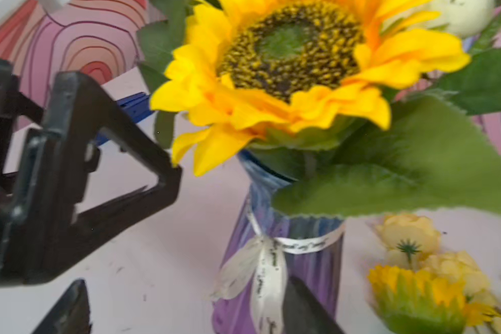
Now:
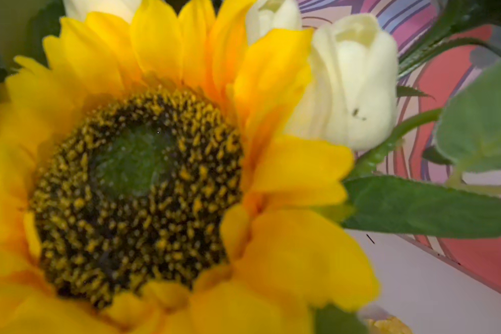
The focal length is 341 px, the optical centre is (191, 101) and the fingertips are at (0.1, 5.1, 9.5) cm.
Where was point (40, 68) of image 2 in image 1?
[208, 3]
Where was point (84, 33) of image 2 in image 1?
out of view
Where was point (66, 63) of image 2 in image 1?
out of view
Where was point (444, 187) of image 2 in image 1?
out of view
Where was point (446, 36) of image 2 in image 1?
out of view
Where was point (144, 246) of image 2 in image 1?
[304, 74]
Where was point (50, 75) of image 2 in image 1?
[216, 5]
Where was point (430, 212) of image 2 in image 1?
out of view
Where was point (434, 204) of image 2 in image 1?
out of view
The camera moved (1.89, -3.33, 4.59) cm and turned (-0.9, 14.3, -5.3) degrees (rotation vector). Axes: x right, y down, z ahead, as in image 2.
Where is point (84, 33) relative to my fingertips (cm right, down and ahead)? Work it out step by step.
In image 1: out of view, so can't triangulate
Estimated depth ≈ 8.6 cm
Right of the camera = (x - centre x) · depth / focal length = (84 - 191) · 8.6 / 341 = -2.7 cm
Down from the camera = (y - centre y) · depth / focal length = (33 - 101) · 8.6 / 341 = -1.7 cm
Offset = (right, down, depth) - fingertips = (-2.7, -1.7, 8.6) - (0.1, 5.1, 9.5) = (-2.8, -6.8, -0.9) cm
Between the fingers? no
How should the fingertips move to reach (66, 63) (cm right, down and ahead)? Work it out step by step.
In image 1: out of view, so can't triangulate
Estimated depth ≈ 8.7 cm
Right of the camera = (x - centre x) · depth / focal length = (66 - 191) · 8.7 / 341 = -3.2 cm
Down from the camera = (y - centre y) · depth / focal length = (63 - 101) · 8.7 / 341 = -1.0 cm
Offset = (right, down, depth) - fingertips = (-3.2, -1.0, 8.7) - (0.1, 5.1, 9.5) = (-3.3, -6.1, -0.8) cm
Between the fingers? no
